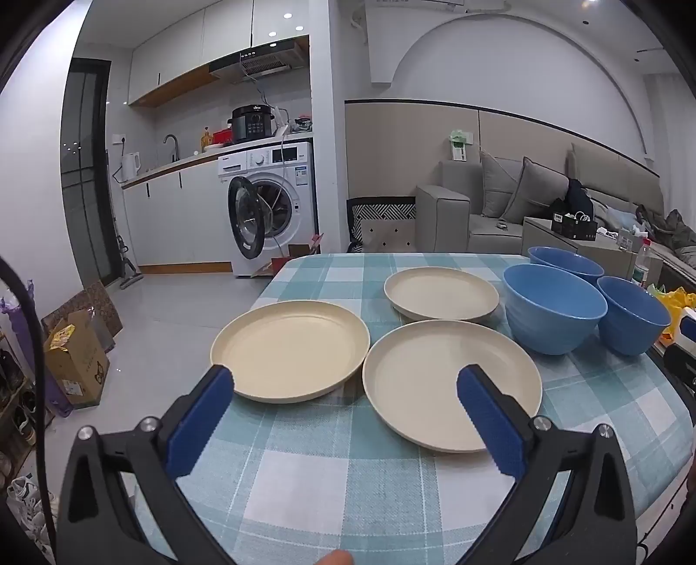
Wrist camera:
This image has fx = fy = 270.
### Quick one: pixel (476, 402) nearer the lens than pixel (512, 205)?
yep

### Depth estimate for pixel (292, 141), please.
1.37 m

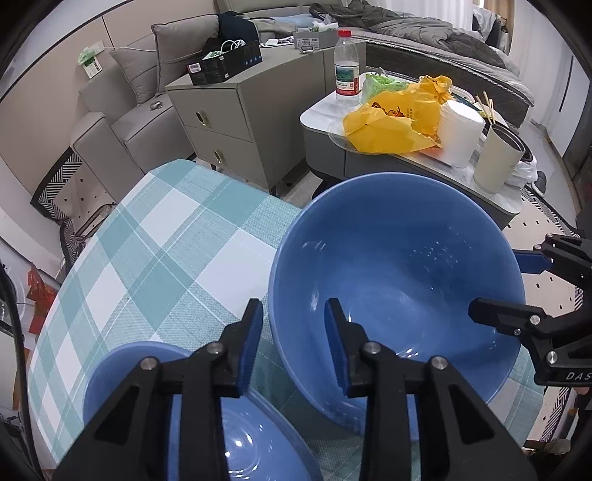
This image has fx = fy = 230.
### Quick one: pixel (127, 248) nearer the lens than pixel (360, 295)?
nope

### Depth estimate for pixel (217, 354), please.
0.07 m

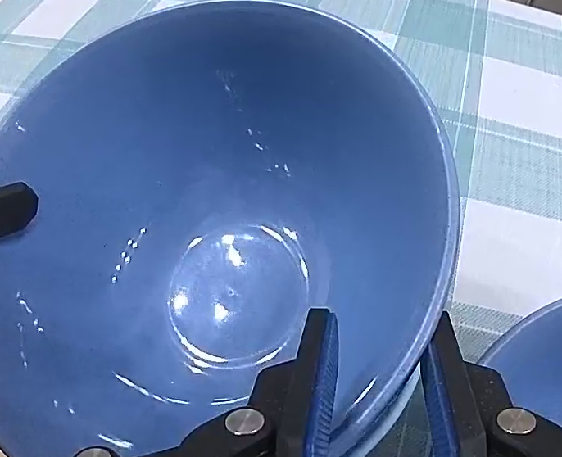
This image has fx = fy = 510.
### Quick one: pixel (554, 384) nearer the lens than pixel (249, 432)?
nope

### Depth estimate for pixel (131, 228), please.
0.20 m

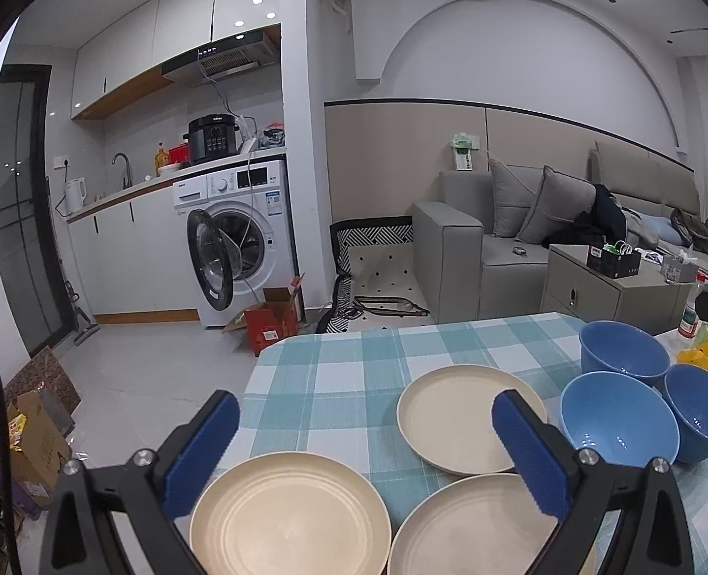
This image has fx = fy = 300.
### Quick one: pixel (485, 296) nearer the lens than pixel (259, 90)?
yep

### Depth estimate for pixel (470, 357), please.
0.48 m

